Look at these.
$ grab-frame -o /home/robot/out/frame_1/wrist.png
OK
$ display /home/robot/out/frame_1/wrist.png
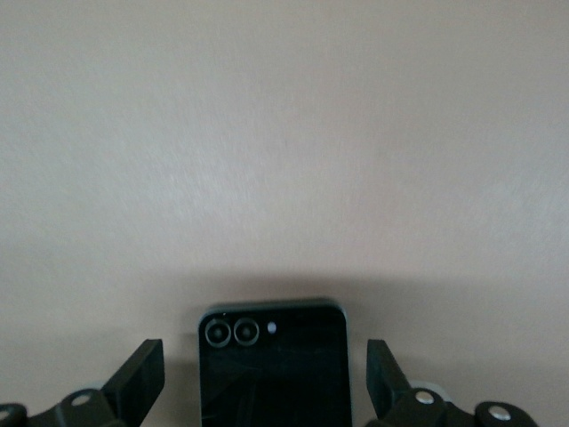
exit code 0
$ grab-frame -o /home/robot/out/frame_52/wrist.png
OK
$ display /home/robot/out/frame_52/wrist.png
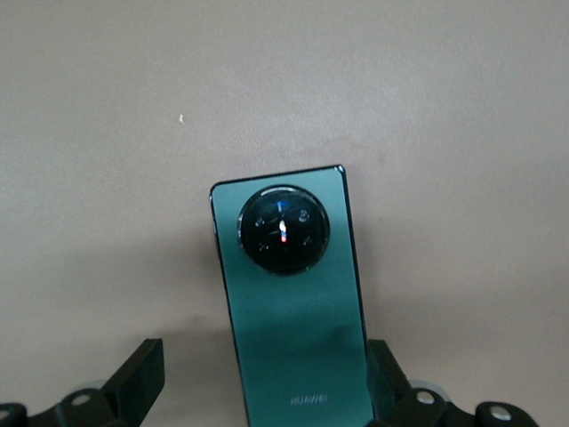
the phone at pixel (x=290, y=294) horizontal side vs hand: right
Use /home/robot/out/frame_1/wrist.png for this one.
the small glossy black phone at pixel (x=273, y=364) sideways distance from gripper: right by 0.4 cm
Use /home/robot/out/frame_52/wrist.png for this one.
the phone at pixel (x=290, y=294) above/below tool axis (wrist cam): up by 2.1 cm
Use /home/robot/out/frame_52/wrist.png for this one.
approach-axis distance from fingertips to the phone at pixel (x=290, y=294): 1.7 cm
